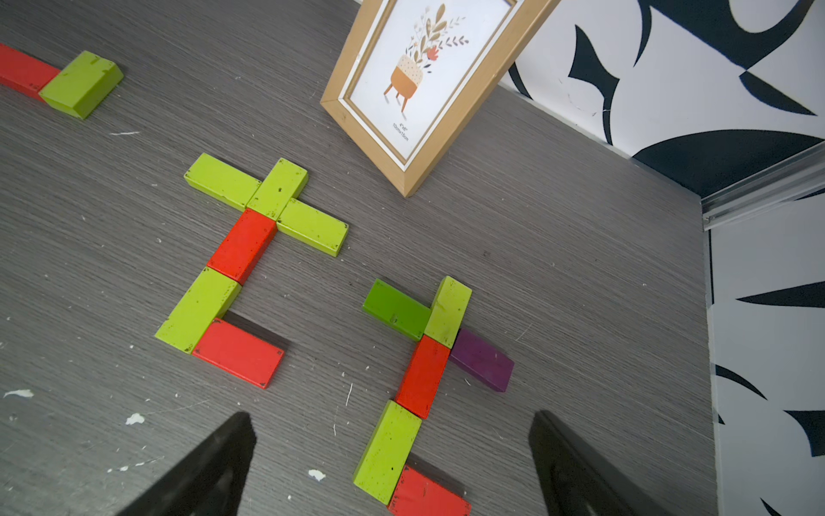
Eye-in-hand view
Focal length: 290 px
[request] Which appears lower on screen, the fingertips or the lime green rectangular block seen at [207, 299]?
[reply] the fingertips
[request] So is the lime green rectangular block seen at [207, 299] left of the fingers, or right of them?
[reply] left
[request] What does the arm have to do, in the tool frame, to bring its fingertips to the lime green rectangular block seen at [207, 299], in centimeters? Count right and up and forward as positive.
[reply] -15.2, -4.0, 12.8
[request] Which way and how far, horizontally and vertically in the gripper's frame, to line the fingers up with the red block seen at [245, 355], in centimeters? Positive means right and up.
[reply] -11.9, -7.3
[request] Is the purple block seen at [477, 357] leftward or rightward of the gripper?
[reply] right
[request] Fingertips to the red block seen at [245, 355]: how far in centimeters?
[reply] 17.5
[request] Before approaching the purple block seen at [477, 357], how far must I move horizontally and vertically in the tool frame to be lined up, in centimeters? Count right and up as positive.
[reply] 7.1, -10.3
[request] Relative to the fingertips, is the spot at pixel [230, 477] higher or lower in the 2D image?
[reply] lower
